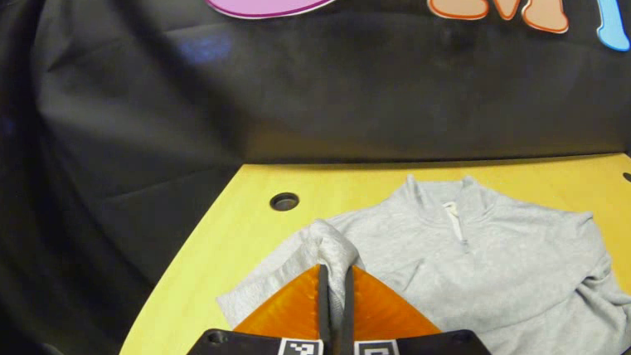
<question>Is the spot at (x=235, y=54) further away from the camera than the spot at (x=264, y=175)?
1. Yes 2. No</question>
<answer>2. No</answer>
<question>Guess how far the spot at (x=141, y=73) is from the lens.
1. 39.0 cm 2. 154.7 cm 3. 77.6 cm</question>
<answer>1. 39.0 cm</answer>
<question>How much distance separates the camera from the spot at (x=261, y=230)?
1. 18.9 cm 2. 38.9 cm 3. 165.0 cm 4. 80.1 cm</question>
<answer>2. 38.9 cm</answer>
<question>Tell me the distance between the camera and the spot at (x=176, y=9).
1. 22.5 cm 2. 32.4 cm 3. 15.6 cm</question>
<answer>2. 32.4 cm</answer>
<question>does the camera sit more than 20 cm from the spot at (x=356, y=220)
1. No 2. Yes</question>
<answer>2. Yes</answer>
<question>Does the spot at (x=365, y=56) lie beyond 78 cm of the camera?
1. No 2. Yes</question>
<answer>1. No</answer>
